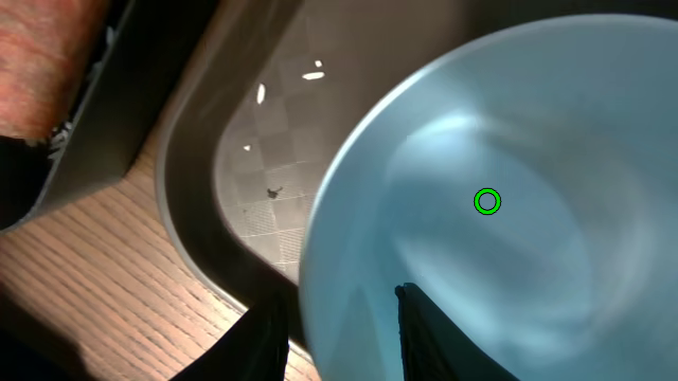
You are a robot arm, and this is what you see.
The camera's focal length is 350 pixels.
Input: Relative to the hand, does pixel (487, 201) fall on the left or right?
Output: right
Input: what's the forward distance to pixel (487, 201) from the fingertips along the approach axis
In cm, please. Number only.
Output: 3.2
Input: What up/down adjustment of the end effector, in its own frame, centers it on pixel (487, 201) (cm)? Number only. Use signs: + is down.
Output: -1.9
